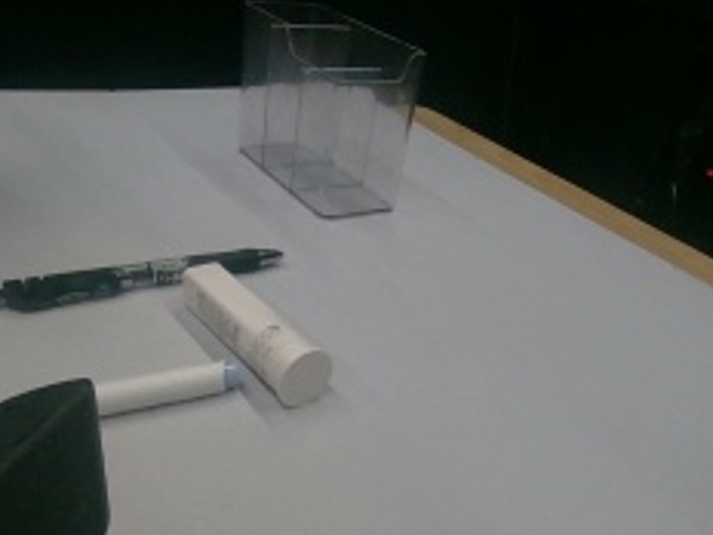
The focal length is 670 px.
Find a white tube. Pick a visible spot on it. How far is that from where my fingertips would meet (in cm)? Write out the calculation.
Where the fingertips would meet: pixel (397, 398), depth ≈ 11.2 cm
White tube: pixel (284, 358), depth ≈ 26.2 cm
Ahead = object depth − fingertip depth = 26.2 − 11.2 = 15.0 cm
Right of the fingertips ≈ -3.2 cm
Down from the fingertips ≈ -0.7 cm
Distance = √(ahead² + right² + down²) = √(15.0² + (-3.2)² + (-0.7)²) = 15.4 cm
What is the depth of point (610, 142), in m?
1.506
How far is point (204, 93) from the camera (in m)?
0.594
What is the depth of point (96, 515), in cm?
8.4
